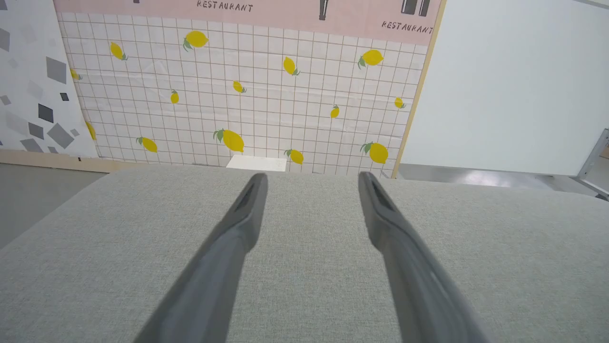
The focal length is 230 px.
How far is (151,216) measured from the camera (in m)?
0.296

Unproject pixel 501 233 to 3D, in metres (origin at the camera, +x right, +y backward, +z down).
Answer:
(0.279, -0.317, 0.099)

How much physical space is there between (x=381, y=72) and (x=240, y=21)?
50.4 centimetres

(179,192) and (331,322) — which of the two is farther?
(179,192)

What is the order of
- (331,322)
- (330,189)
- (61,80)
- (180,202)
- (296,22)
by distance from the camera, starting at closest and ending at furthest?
(331,322)
(180,202)
(330,189)
(296,22)
(61,80)

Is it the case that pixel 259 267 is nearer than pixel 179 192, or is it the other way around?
pixel 259 267

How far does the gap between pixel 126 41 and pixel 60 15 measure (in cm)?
22.7

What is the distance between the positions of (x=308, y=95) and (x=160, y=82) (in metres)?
0.536

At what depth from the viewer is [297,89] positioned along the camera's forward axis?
33.10 inches

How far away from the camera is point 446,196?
1.320 ft

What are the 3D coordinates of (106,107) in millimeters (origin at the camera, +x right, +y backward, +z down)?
(-759, -865, -212)

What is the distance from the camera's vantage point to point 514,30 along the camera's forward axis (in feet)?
2.931

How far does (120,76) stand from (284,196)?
85.5cm

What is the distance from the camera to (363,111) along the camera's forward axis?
0.881m

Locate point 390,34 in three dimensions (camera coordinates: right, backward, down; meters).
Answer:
(0.288, -0.763, -0.428)

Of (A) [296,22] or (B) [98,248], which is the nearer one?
(B) [98,248]

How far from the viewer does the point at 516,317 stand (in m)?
0.208

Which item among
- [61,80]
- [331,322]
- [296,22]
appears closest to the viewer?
[331,322]

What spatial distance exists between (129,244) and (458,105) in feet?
4.083

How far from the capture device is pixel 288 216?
313 mm

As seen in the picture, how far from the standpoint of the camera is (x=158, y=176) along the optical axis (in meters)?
0.392

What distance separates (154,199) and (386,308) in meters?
0.325

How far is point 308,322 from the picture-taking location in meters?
0.194
